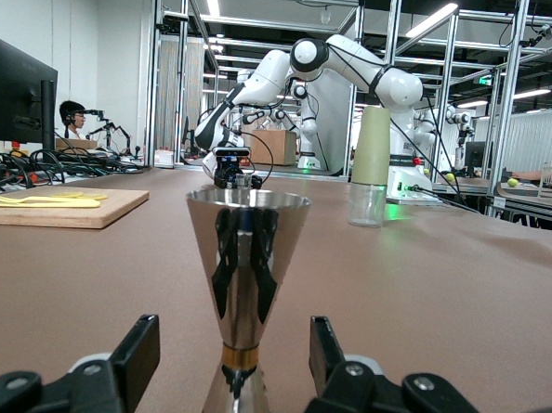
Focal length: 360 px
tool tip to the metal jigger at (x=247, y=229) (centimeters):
7
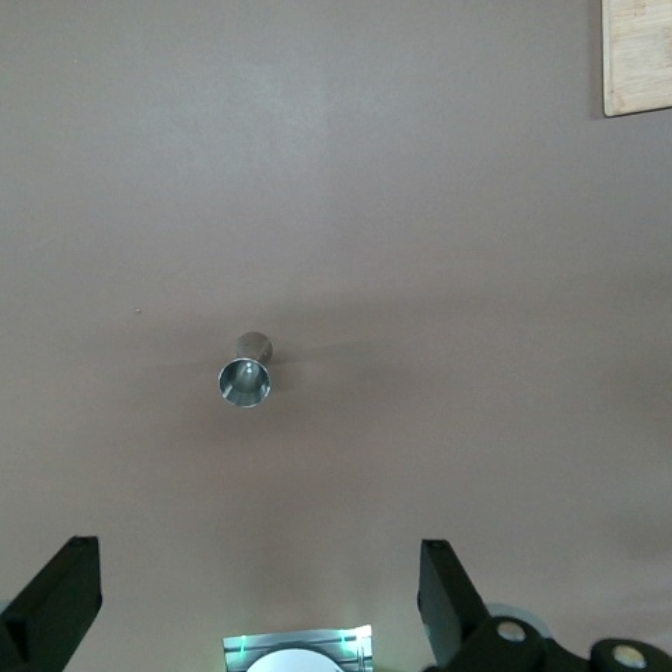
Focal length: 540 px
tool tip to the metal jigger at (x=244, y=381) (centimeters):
38
